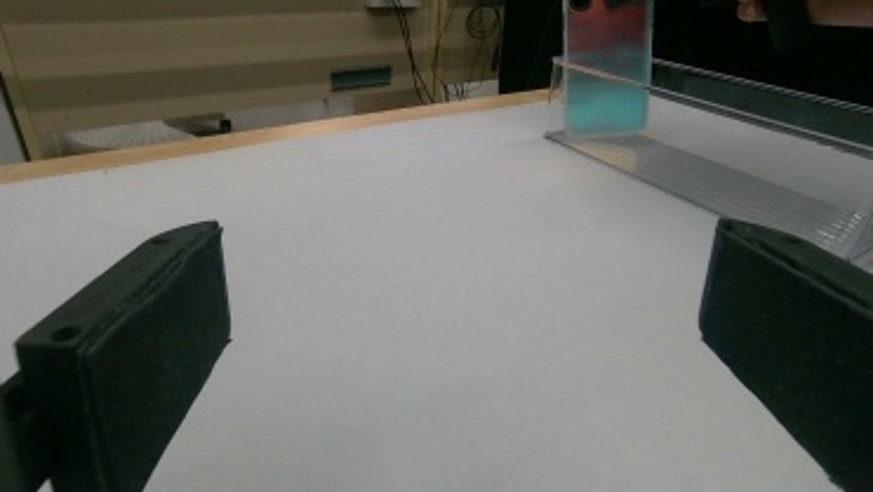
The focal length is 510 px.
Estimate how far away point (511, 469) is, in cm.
17.7
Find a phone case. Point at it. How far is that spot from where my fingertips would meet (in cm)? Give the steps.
Where the fingertips would meet: at (451, 243), depth: about 11.4 cm
Phone case: at (605, 34), depth: about 43.5 cm
Forward = object depth - fingertip depth = 43.5 - 11.4 = 32.1 cm
Right of the fingertips: about 16.0 cm
Down from the fingertips: about -15.7 cm
Distance = sqrt(forward^2 + right^2 + down^2) = sqrt(32.1^2 + 16.0^2 + (-15.7)^2) = 39.2 cm
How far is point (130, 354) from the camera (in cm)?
6.6
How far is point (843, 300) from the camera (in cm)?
6.7
